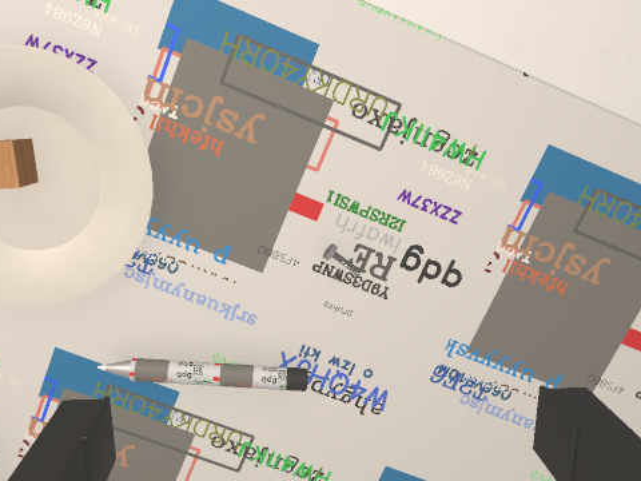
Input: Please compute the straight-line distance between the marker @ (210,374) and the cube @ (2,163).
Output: Around 19.3 cm.
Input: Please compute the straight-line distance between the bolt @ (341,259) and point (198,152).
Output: Around 12.1 cm.
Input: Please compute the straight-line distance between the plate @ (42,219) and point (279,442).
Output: Around 23.7 cm.
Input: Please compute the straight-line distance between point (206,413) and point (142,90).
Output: Around 23.6 cm.
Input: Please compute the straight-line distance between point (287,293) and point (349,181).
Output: Around 9.0 cm.
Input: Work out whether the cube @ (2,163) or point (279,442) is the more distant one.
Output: Point (279,442) lies farther out.
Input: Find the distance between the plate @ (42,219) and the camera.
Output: Roughly 36.5 cm.
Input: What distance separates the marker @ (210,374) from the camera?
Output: Roughly 38.8 cm.
